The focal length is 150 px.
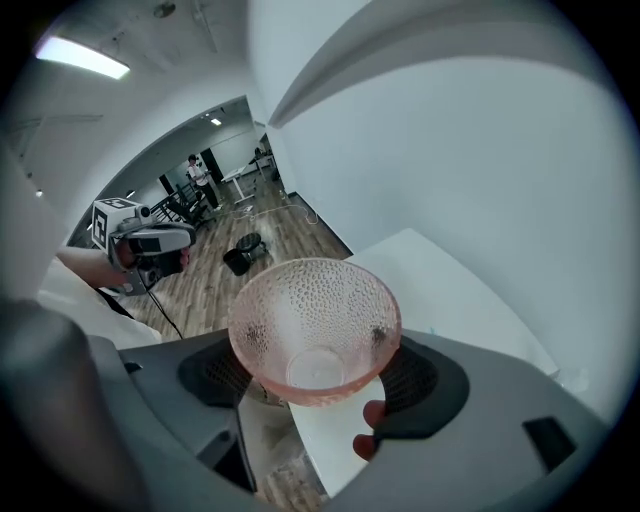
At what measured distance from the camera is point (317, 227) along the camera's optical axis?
2.09m

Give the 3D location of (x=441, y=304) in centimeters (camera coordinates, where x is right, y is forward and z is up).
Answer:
(31.8, 31.9, -13.2)

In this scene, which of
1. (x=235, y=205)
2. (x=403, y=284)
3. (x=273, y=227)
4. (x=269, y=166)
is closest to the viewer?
(x=403, y=284)

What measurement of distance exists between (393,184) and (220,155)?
617.8 cm

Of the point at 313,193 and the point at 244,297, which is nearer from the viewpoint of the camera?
the point at 244,297

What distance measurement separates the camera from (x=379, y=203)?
759mm

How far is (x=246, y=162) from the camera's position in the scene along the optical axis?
475.0cm

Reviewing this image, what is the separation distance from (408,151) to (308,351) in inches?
25.73

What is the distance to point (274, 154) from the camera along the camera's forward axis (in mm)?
2619

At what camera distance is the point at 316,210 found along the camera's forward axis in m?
2.14

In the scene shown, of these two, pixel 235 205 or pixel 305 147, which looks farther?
pixel 235 205

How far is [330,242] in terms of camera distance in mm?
1799

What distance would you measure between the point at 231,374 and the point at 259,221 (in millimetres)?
2832

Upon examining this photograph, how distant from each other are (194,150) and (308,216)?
5333 mm

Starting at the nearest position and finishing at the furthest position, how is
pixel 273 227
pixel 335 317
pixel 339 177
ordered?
pixel 335 317 < pixel 339 177 < pixel 273 227

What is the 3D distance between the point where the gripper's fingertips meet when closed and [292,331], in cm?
1.3

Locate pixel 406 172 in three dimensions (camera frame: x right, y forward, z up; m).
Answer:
(0.343, 0.503, 0.314)

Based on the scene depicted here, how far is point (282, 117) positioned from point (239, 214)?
2.17 metres

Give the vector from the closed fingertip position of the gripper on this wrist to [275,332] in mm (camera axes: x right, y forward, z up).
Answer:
(-22, -13, 0)

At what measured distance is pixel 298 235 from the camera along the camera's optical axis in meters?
2.04

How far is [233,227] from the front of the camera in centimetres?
271.3

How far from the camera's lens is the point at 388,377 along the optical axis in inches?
2.50

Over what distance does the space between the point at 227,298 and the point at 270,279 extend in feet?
5.85

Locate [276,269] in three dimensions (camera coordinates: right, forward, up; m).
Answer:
(-0.025, 0.089, -0.010)

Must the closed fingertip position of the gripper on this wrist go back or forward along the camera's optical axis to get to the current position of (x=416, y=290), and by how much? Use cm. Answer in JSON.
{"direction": "forward", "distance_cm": 26.1}

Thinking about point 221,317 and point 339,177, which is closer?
point 339,177

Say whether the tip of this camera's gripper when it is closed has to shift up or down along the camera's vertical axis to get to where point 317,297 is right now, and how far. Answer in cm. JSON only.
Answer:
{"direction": "up", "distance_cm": 2.4}
